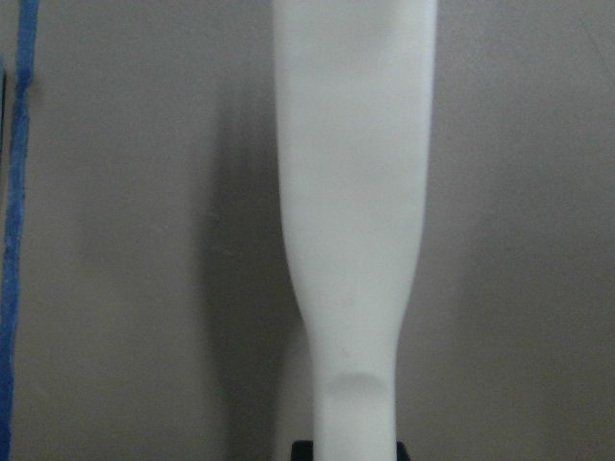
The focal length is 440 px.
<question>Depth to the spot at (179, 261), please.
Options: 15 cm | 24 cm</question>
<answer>24 cm</answer>
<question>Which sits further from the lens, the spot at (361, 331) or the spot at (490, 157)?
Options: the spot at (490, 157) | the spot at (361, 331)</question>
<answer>the spot at (490, 157)</answer>
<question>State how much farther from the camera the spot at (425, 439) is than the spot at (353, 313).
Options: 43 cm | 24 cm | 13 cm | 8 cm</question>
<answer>13 cm</answer>
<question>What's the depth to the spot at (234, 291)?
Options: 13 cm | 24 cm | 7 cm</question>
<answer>24 cm</answer>
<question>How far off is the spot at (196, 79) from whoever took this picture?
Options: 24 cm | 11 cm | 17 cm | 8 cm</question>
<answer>24 cm</answer>
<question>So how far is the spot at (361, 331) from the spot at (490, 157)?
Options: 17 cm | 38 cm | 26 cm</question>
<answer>17 cm</answer>
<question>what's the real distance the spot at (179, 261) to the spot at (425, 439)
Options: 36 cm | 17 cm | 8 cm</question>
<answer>17 cm</answer>
